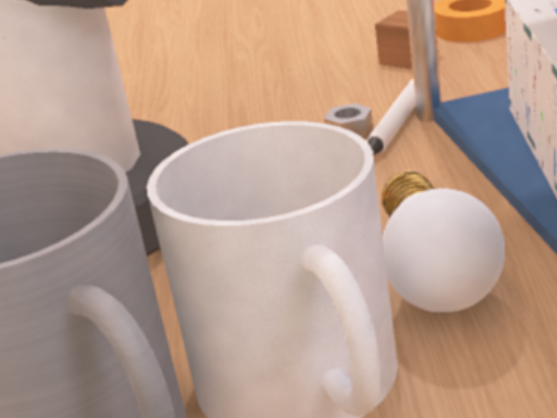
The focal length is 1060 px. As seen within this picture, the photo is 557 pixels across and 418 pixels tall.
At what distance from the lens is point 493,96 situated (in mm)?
641

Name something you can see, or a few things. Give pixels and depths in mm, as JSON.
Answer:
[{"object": "mug", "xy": [29, 335], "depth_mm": 343}, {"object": "bulb", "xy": [439, 244], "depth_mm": 429}, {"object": "nut", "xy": [351, 118], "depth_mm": 628}]

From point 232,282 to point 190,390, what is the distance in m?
0.087

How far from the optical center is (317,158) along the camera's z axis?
0.430 m

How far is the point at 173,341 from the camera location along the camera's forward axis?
474mm

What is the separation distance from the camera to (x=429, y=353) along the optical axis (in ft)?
1.432

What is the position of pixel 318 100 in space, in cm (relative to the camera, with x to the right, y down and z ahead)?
(2.7, -7.1, 69.6)

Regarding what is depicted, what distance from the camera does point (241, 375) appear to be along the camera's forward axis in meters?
0.392

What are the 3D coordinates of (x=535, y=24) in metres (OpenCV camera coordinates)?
(0.132, -0.095, 0.537)

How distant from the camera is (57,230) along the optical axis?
0.423 meters

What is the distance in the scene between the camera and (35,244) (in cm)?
42.6

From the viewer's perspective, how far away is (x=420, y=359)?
0.434 m
